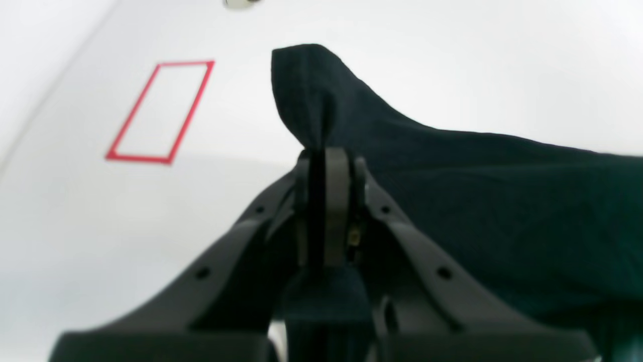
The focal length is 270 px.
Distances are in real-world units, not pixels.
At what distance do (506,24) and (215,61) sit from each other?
0.357 meters

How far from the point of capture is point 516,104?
10.13 inches

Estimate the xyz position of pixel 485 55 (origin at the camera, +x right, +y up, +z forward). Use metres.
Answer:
(0.172, 0.139, 0.295)

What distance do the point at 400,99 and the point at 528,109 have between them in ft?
0.386

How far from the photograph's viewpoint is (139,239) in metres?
0.246

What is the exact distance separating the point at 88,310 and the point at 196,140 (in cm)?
17.7

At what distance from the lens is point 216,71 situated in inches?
13.65

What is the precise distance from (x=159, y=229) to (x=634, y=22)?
525mm

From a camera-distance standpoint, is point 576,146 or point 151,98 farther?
point 151,98

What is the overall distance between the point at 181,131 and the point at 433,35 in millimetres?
312

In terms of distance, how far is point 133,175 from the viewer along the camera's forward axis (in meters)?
0.281

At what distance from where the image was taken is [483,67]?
0.288 m

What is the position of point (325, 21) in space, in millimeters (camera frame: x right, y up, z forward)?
(-2, 222, 372)

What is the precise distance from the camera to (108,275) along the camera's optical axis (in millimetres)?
233

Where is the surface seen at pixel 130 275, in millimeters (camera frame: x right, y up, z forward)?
(-168, -78, 231)

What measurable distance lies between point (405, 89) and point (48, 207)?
39.0 centimetres

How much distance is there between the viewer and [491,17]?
0.321 meters

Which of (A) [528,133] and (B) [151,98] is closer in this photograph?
(A) [528,133]

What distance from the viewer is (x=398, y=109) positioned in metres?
0.279

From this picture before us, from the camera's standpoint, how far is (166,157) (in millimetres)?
287
